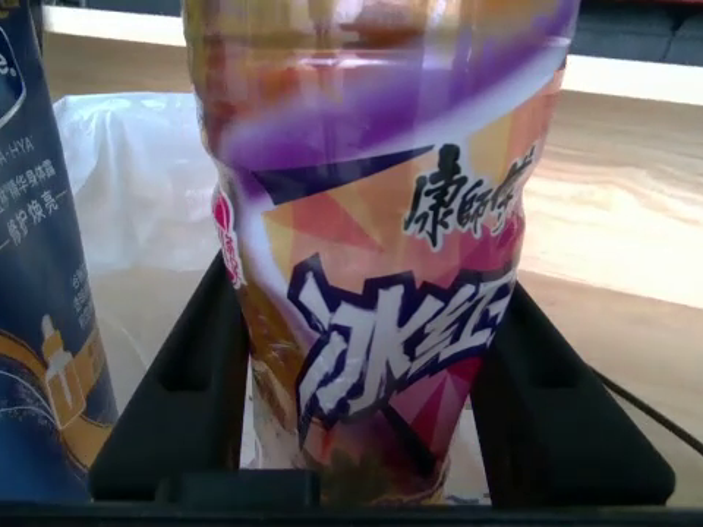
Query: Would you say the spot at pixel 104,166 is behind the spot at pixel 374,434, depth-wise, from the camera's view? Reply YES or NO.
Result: YES.
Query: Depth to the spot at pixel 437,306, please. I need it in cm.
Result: 7.6 centimeters.
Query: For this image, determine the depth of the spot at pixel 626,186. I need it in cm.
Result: 38.4 centimeters.
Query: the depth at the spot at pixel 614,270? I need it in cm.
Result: 41.4 centimeters.
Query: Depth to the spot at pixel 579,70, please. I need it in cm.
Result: 28.0 centimeters.
